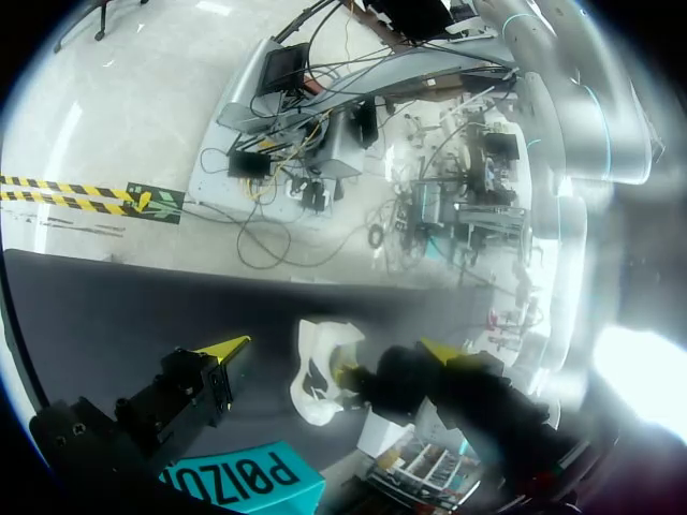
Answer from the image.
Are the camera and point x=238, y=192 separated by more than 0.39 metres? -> Yes
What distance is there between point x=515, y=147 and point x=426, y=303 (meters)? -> 2.53 metres
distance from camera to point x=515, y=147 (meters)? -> 1.81 metres
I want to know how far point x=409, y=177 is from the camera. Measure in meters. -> 2.12 metres
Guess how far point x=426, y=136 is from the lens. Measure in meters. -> 2.36 metres
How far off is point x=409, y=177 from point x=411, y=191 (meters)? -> 0.15 metres
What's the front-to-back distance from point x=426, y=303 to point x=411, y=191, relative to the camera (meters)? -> 1.26 metres
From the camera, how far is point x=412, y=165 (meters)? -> 2.15 metres
